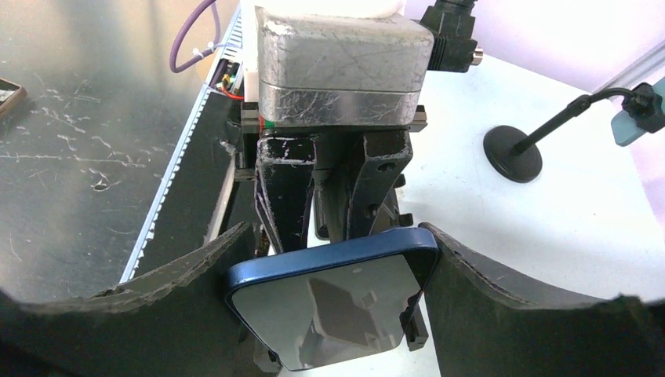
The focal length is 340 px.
Is the distance from the camera to the spot at pixel (100, 151) smaller than the distance from the camera to the spot at pixel (426, 39)? (yes/no)
no
What depth does the camera see the spot at pixel (204, 66) at in m?
0.496 m
What's the z-distance of the spot at pixel (158, 72) from the camera in m?
0.468 m
What depth does the camera see the spot at pixel (107, 164) at in m?
0.391 m
For this image, determine the depth of the spot at pixel (270, 322). In m, please.
0.131 m
